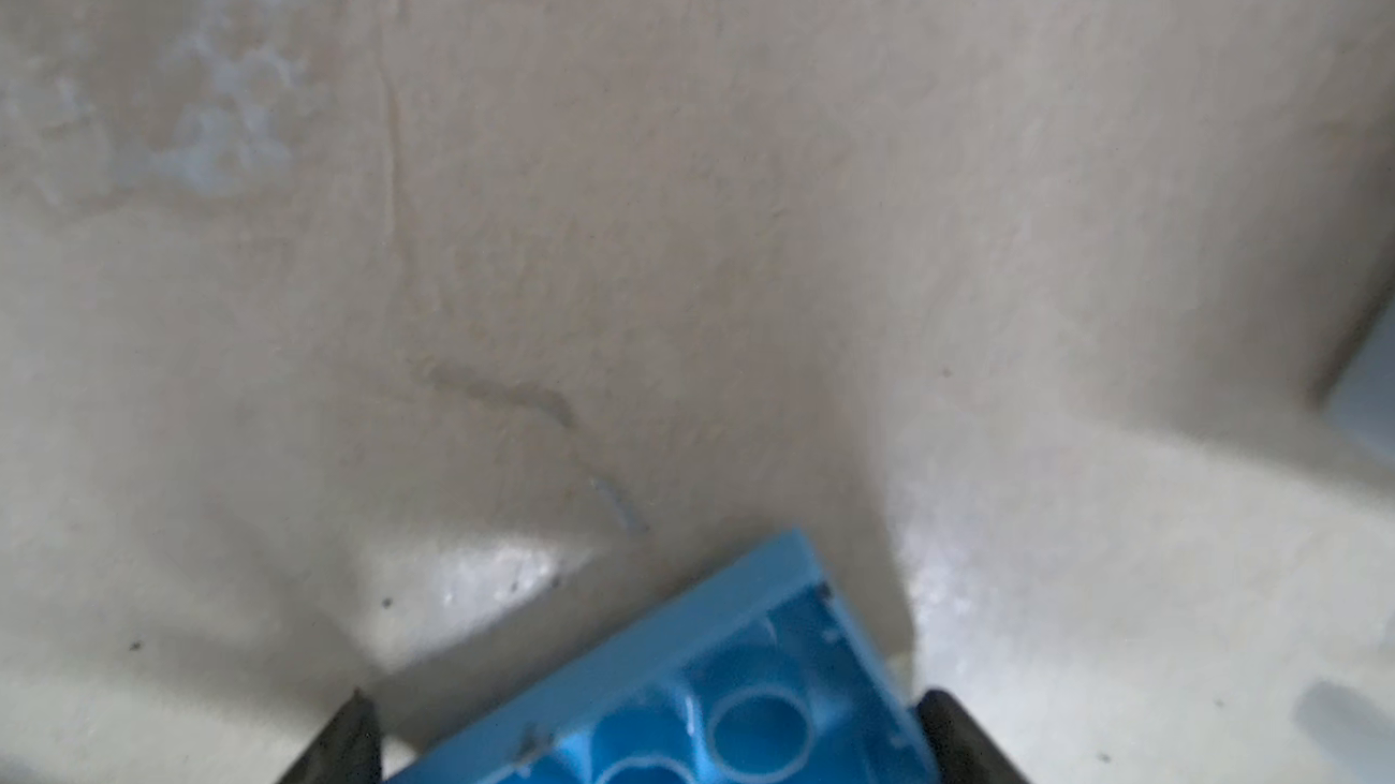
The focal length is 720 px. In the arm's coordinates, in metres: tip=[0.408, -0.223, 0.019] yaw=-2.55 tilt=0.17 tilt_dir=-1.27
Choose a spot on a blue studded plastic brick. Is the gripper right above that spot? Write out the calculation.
Blue studded plastic brick: pixel (698, 756)
Where the gripper would land: (634, 729)
Offset right in the image: about 0.008 m
Offset up in the image: about -0.001 m
Image right, in the arm's axes = (cos(yaw), sin(yaw)) = (cos(-2.55), sin(-2.55)) = (-0.830, -0.558)
Image up, in the arm's axes = (-sin(yaw), cos(yaw)) = (0.558, -0.830)
Move = offset right * image right + offset up * image up = 0.008 * (-0.830, -0.558) + (-0.001) * (0.558, -0.830) = (-0.007, -0.004) m
New position = tip + move = (0.408, -0.223) + (-0.007, -0.004) = (0.401, -0.227) m
Distance to move = sqrt((-0.007)^2 + (-0.004)^2) = 0.008 m
Lined up (within 0.02 m)? 0.008 < 0.02, so yes
